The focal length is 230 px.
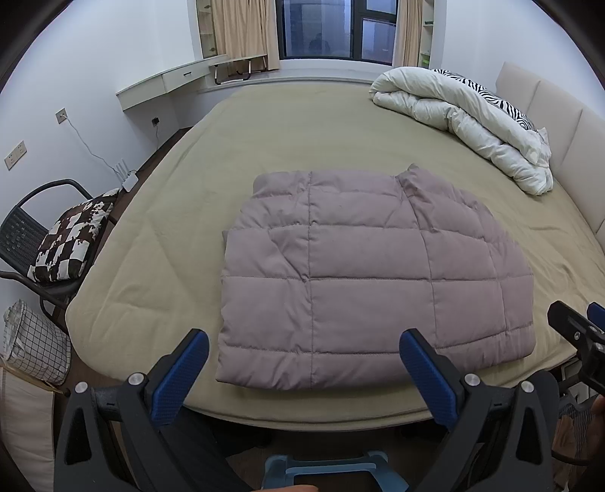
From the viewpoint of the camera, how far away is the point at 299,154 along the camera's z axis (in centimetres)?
57.1

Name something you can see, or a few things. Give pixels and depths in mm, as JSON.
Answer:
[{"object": "olive bed", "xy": [303, 125], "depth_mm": 715}, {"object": "puffy mauve jacket", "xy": [374, 273], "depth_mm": 253}]

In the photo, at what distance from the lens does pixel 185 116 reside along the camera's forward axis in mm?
2032

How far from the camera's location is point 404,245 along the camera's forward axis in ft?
0.867

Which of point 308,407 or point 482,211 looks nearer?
point 308,407

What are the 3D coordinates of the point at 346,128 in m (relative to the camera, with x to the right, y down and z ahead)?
(0.151, -0.457, 0.705)

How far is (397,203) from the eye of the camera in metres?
0.295

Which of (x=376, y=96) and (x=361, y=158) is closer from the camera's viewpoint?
(x=361, y=158)

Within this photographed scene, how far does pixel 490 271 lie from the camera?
246 millimetres

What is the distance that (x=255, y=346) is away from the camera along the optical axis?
224mm

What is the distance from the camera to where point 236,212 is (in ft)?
1.424

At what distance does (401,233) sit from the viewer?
0.272 meters

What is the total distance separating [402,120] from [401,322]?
0.935 m

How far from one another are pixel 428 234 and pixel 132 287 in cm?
48.6

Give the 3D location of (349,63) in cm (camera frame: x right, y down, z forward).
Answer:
(56.6, -242.8, 205.1)

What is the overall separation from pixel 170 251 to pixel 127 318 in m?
0.150

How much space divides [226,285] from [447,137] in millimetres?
987

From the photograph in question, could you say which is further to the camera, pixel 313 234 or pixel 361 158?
pixel 361 158
